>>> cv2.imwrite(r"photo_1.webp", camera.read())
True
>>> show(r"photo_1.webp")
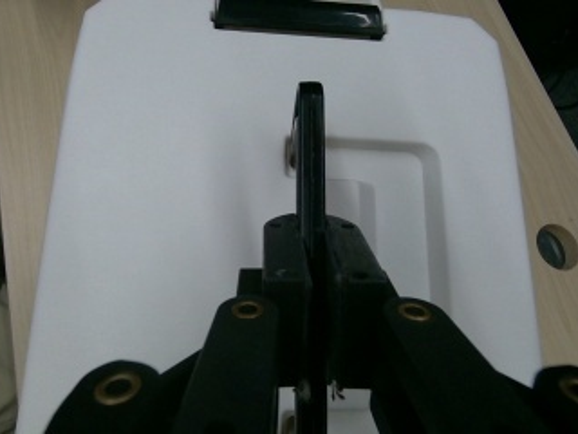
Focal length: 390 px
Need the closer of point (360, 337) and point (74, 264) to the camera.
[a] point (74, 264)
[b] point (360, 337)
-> [b] point (360, 337)
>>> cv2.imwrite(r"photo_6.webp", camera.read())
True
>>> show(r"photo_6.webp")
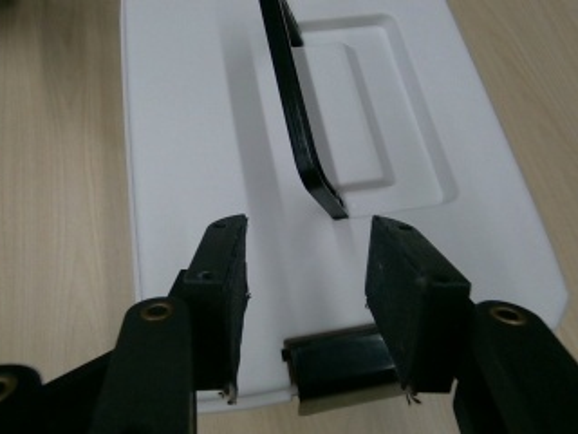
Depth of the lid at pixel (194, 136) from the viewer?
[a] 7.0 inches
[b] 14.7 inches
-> [a] 7.0 inches
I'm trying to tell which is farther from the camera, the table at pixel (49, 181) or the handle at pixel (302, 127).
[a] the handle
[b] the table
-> [b] the table
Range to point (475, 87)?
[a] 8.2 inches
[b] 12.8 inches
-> [a] 8.2 inches
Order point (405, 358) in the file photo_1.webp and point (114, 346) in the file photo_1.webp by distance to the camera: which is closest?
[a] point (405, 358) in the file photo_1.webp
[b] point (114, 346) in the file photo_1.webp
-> [a] point (405, 358) in the file photo_1.webp
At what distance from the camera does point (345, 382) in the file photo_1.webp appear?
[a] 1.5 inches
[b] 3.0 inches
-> [b] 3.0 inches
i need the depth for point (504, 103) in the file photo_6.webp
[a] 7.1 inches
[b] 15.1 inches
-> [b] 15.1 inches
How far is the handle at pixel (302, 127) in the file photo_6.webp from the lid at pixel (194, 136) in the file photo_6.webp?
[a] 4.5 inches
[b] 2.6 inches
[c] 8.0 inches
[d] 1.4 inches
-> [b] 2.6 inches
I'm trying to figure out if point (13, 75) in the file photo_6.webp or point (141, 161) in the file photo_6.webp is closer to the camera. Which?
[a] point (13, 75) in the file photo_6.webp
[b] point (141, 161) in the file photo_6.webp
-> [b] point (141, 161) in the file photo_6.webp
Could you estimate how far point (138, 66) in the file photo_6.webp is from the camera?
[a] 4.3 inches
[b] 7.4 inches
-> [b] 7.4 inches
